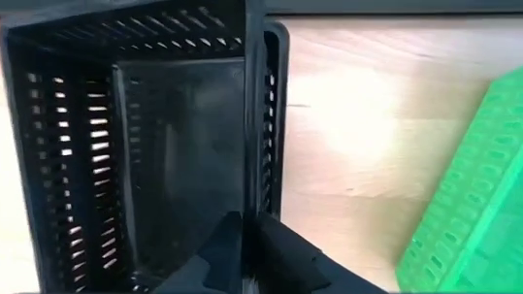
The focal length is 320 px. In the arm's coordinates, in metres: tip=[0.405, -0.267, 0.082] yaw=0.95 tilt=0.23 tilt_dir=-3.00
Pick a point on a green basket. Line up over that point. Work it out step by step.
Green basket: at (480, 204)
Spot straight below the gripper: (257, 179)
Error right in the image ≈ 0.096 m
Error up in the image ≈ 0.002 m
Image right, in the arm's axes = (cos(yaw), sin(yaw)) = (cos(0.95), sin(0.95)) = (0.582, 0.813)
Image up, in the arm's axes = (-sin(yaw), cos(yaw)) = (-0.813, 0.582)
Move = error right * image right + error up * image up = 0.096 * (0.582, 0.813) + 0.002 * (-0.813, 0.582) = (0.054, 0.079) m
New position = tip + move = (0.405, -0.267) + (0.054, 0.079) = (0.459, -0.188) m
Distance to move = sqrt(0.054^2 + 0.079^2) = 0.096 m
Lined up to begin with (within 0.02 m)? 0.096 >= 0.02, so no
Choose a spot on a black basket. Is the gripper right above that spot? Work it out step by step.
Black basket: at (139, 86)
Spot straight below the gripper: (257, 179)
Error right in the image ≈ -0.068 m
Error up in the image ≈ 0.054 m
Image right, in the arm's axes = (cos(yaw), sin(yaw)) = (cos(0.95), sin(0.95)) = (0.582, 0.813)
Image up, in the arm's axes = (-sin(yaw), cos(yaw)) = (-0.813, 0.582)
Move = error right * image right + error up * image up = -0.068 * (0.582, 0.813) + 0.054 * (-0.813, 0.582) = (-0.083, -0.024) m
New position = tip + move = (0.405, -0.267) + (-0.083, -0.024) = (0.322, -0.291) m
Distance to move = sqrt((-0.083)^2 + (-0.024)^2) = 0.086 m
Lined up (within 0.02 m)? 0.086 >= 0.02, so no
